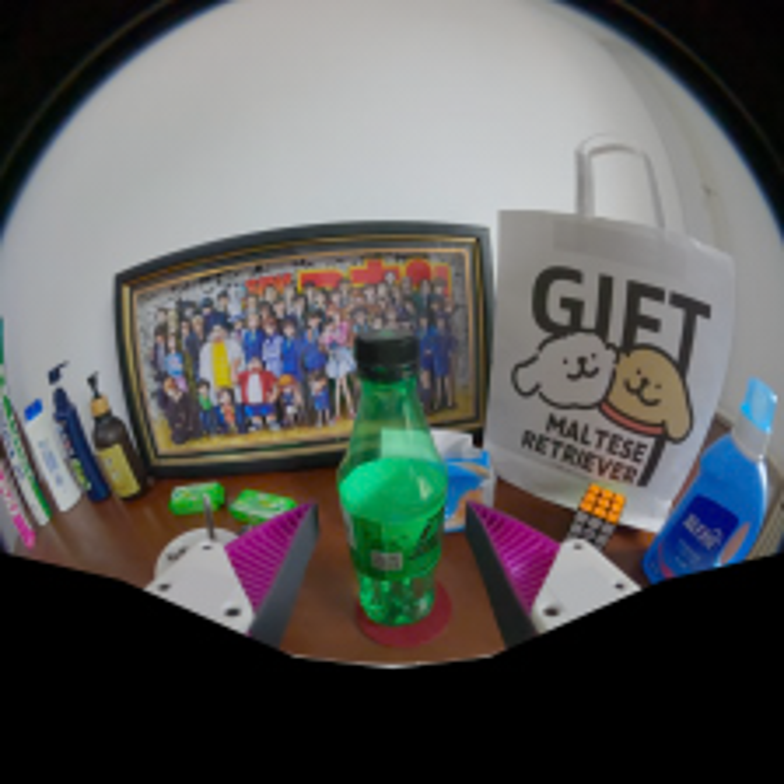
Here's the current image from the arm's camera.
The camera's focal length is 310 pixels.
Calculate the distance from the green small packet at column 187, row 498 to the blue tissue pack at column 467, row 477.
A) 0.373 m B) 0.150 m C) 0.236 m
A
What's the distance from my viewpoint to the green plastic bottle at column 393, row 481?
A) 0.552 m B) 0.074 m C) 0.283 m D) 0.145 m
D
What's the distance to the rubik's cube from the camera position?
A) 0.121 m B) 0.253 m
B
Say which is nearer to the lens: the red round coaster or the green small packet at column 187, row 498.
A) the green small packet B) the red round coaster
B
